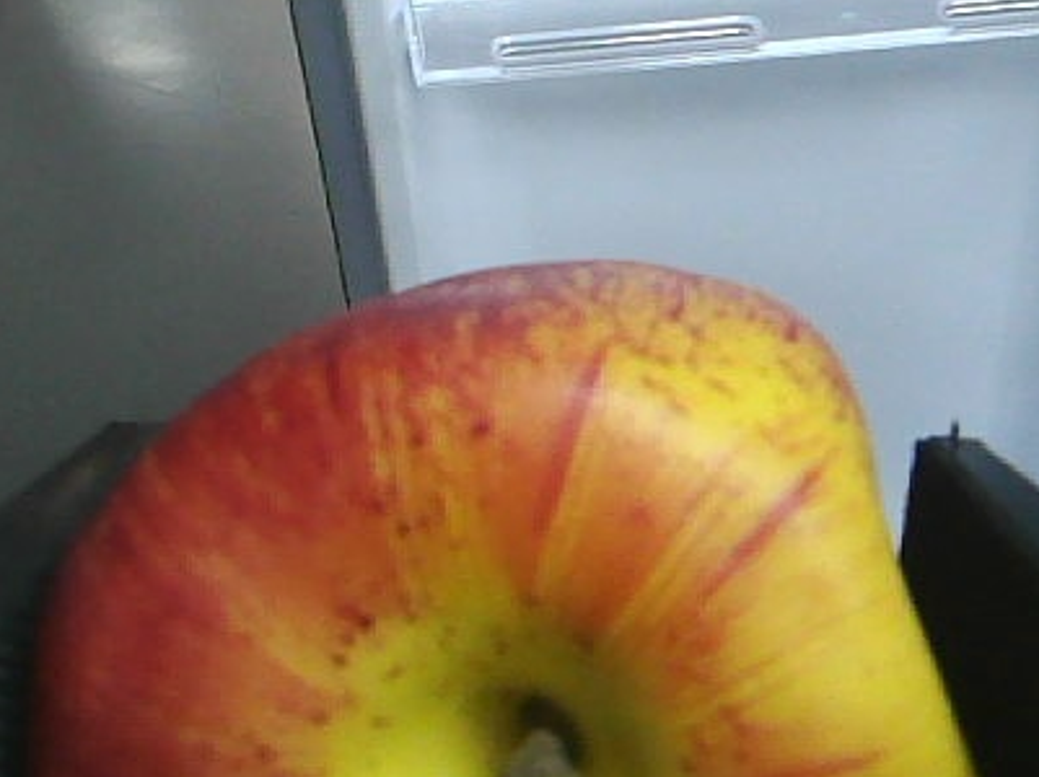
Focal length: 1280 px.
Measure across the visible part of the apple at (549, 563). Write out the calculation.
Actual span ≈ 6.3 cm
Opposite edges: (66, 563), (895, 563)
Apparent span = 895 - 66 = 829 px
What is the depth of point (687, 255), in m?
0.528
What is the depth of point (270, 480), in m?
0.085
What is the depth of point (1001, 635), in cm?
9.9
